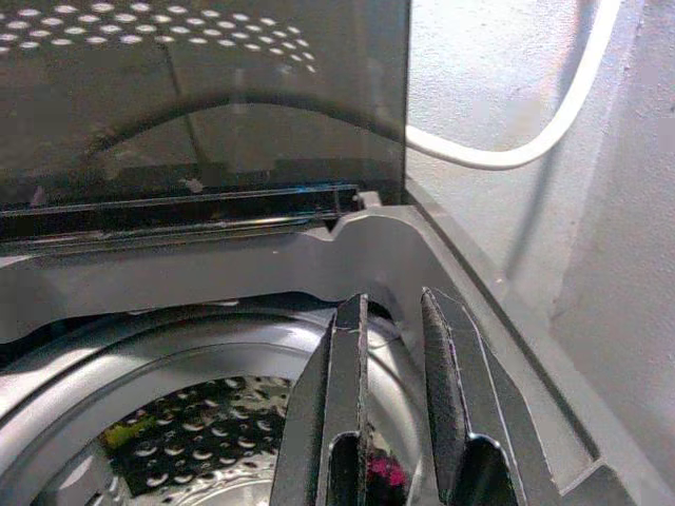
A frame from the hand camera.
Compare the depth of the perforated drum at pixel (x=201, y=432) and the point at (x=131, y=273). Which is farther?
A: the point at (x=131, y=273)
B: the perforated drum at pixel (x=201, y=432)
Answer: B
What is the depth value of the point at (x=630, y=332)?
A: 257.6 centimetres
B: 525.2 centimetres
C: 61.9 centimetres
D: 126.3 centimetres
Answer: C
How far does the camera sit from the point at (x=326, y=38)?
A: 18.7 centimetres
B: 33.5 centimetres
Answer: B
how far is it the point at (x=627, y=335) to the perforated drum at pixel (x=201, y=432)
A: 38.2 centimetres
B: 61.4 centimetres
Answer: B
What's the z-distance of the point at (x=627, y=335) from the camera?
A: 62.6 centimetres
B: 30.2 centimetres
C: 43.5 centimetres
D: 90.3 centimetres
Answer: A
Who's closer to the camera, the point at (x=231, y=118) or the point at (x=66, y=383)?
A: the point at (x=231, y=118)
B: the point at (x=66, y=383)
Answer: A
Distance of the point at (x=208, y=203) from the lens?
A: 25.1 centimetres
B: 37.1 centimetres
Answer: B
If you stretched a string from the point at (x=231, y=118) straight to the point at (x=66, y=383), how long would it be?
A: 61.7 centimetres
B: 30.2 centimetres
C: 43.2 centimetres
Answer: B
